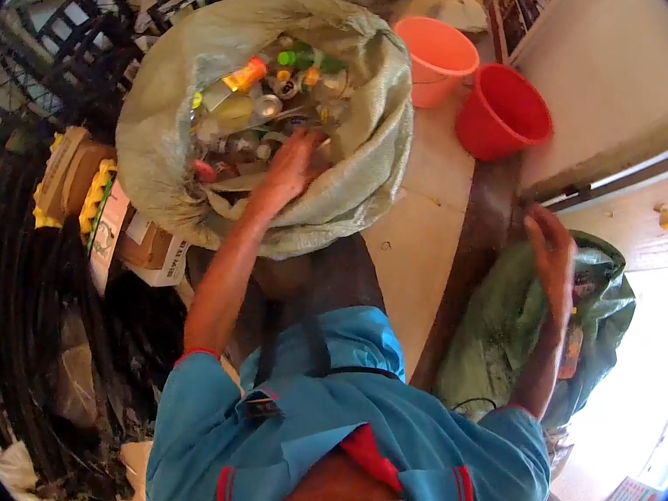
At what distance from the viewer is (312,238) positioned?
473 millimetres

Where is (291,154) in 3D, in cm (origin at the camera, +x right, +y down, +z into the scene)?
(-6.1, -13.6, 36.1)

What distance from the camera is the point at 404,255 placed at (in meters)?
0.834

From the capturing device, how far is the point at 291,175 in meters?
0.357

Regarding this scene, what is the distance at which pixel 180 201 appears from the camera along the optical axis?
397 millimetres

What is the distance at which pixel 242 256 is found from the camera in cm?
35.1

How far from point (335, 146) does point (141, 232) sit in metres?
0.541

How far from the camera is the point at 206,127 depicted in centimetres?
50.9

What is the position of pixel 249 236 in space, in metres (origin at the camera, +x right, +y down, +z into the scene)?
(-0.115, -0.018, 0.353)

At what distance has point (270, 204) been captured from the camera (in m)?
0.355

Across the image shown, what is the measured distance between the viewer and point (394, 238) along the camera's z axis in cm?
83.6

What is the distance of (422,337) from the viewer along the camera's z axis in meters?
0.787

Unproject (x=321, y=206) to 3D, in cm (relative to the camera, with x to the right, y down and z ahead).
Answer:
(-1.8, -6.4, 38.9)
